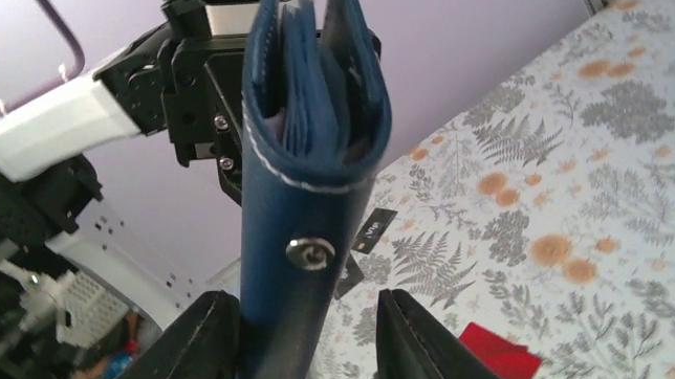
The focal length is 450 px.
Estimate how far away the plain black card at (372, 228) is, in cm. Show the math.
Actual size ≈ 8.1 cm
Edge pixels: (358, 250), (386, 210)
Size in the image = √((386 - 358)² + (250 - 210)²) = 49 px
Depth = focal length × actual size / size in the image = 450 × 8.1 / 49 = 74.4 cm
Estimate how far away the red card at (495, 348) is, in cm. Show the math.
Actual size ≈ 8.0 cm
Edge pixels: (466, 327), (532, 376)
Size in the image = √((532 - 466)² + (376 - 327)²) = 82 px
Depth = focal length × actual size / size in the image = 450 × 8.0 / 82 = 43.9 cm
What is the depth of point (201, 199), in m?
0.84
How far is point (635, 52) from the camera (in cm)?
62.4
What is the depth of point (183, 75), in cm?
20.6
